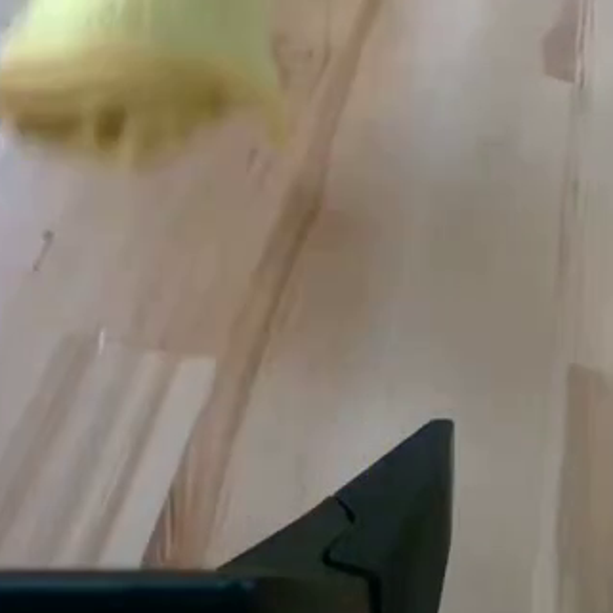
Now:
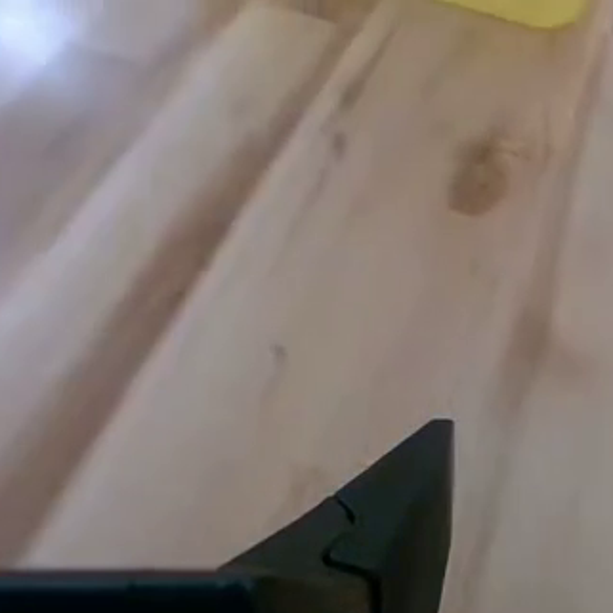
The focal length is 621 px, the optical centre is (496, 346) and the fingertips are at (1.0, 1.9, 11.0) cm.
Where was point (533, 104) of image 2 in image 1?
[318, 13]
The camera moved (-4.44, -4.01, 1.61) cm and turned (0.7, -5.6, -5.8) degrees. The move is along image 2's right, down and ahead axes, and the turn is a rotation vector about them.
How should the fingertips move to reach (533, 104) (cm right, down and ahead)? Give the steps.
Same point in image 1: (318, 13)
Lens distortion: small
Corrected for the turn = (318, 13) rotated by (-0.7, 5.6, 5.8) degrees = (416, 16)
Shift in x = 416 − 533 = -117 px
Pixels from centre = 416 − 496 = -80 px
Depth = (focal length × move right − pixels from centre × move ahead) / shift = (621 × (-4.44) − (-80) × 1.61) / (-117) = (-2757.24 − (-128.8)) / (-117) = -2628.44 / (-117) = 22.5 cm
Right of the camera = (x − centre x) × depth / focal length = (533 − 496) × 22.5 / 621 = 1.3 cm
Down from the camera = (y − centre y) × depth / focal length = (104 − 346) × 22.5 / 621 = -8.8 cm
From the fingertips = (right, down, depth) − fingertips = (1.3, -8.8, 22.5) − (1.0, 1.9, 11.0) = (0.3, -10.7, 11.5) cm
Would the fingertips close on that exact spot? no
